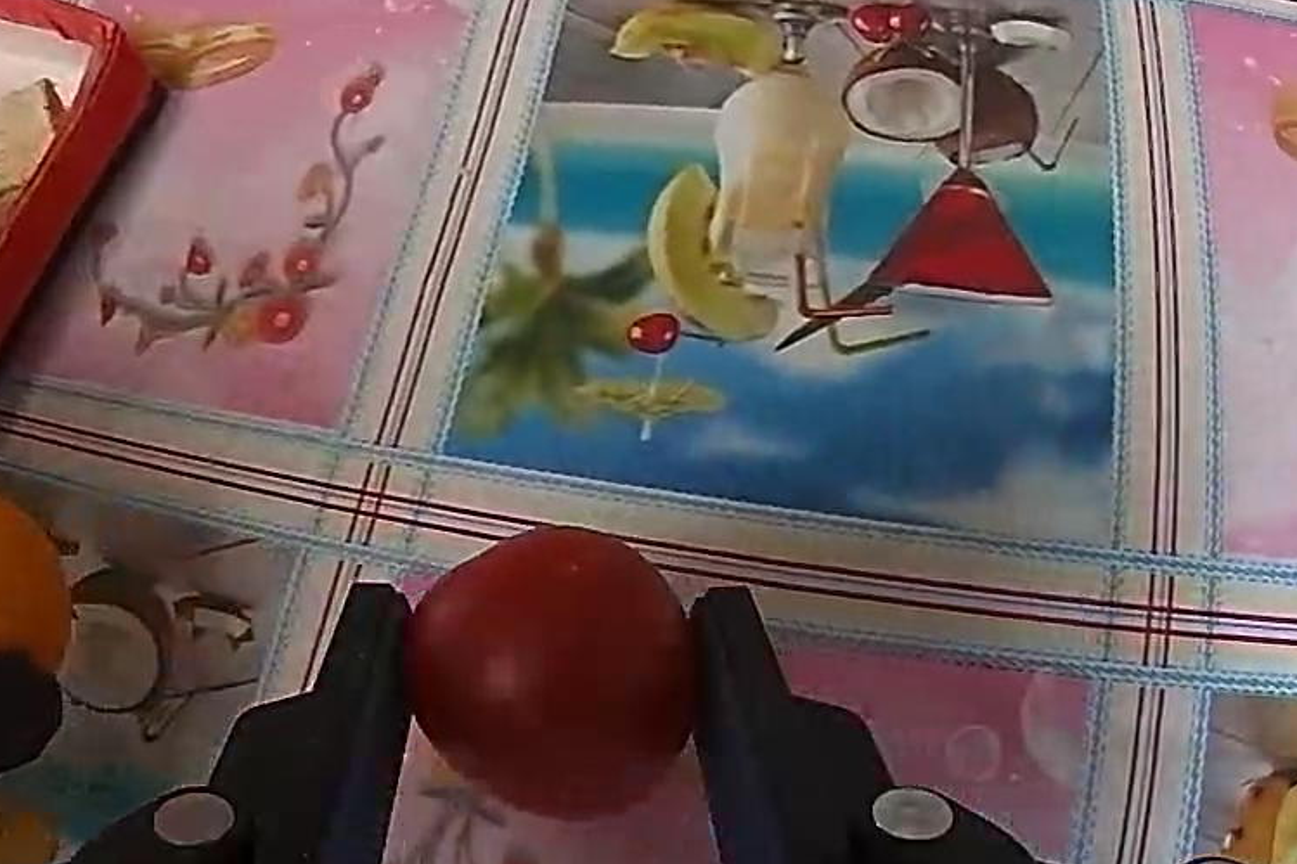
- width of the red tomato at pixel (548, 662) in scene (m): 0.030
